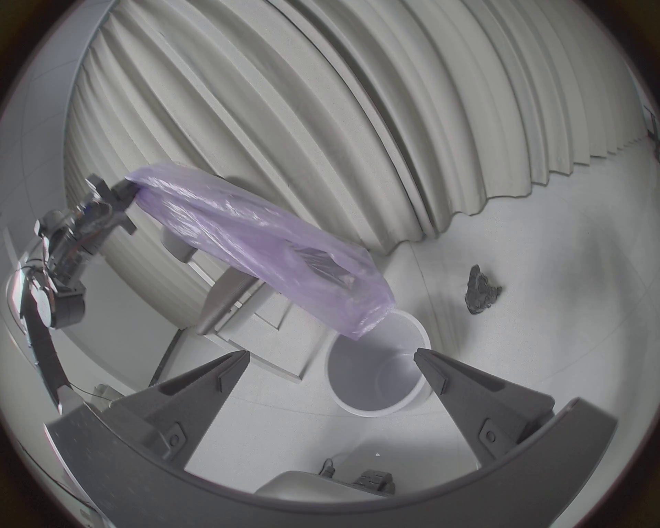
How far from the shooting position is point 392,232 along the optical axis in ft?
2.666

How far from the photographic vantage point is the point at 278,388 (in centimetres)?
65.8

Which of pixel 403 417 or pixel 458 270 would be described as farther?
pixel 458 270

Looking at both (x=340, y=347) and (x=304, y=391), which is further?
(x=304, y=391)

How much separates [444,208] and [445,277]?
12.69 inches

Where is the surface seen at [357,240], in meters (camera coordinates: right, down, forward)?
(0.145, -0.128, 0.916)

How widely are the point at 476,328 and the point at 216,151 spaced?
45.93 inches

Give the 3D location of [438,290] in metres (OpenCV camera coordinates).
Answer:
(0.386, 0.092, 0.569)

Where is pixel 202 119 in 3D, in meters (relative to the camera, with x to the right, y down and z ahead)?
(-0.559, -0.643, 0.541)

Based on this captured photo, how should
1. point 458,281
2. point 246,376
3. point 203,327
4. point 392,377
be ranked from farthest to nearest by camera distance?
point 246,376
point 458,281
point 392,377
point 203,327

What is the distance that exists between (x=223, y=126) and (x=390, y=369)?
45.57 inches

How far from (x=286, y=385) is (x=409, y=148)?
1034 mm

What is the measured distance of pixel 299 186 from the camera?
0.700 m

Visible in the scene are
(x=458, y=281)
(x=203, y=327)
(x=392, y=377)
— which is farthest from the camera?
(x=458, y=281)

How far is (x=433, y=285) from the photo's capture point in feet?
1.960

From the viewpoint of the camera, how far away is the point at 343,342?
41.0 centimetres

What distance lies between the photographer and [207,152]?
0.614 metres

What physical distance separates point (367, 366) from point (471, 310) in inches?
13.63

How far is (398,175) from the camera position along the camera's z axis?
0.605 metres

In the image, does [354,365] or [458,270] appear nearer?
[354,365]

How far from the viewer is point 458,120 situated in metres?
0.432

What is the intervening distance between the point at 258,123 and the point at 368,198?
0.536 meters

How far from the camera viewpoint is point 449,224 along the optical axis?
0.734 metres
